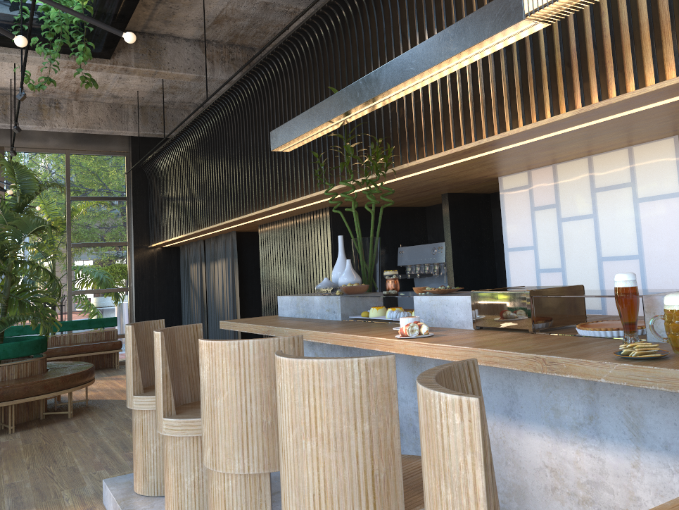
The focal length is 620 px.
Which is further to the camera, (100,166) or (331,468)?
(100,166)

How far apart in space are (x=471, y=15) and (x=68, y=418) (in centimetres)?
622

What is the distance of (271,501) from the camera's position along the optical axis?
240 centimetres

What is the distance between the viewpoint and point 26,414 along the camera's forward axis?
7077 millimetres

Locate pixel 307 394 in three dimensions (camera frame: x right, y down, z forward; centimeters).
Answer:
(-8, 37, 171)

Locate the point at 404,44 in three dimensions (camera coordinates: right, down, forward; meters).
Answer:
(0.45, -1.46, 4.25)

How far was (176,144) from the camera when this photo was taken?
31.4ft

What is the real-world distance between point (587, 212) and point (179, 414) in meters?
2.85

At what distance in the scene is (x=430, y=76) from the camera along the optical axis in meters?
3.12

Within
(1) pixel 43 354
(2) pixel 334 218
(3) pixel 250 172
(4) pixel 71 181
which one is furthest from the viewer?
(4) pixel 71 181

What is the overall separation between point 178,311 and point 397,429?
10.6m

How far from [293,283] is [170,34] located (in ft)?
11.5

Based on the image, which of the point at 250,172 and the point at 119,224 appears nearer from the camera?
the point at 250,172

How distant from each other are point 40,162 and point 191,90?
3005 mm

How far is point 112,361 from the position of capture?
1124 centimetres

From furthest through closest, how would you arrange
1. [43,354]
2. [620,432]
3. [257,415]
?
[43,354] → [257,415] → [620,432]

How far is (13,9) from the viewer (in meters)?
6.81

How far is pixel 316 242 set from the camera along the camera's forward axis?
6.72 metres

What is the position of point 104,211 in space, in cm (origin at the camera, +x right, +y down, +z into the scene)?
(-416, -79, 1153)

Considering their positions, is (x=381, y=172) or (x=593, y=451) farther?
(x=381, y=172)

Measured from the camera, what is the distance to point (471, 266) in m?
5.88

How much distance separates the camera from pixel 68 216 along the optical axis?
11.2 metres

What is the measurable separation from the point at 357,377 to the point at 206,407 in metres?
1.03
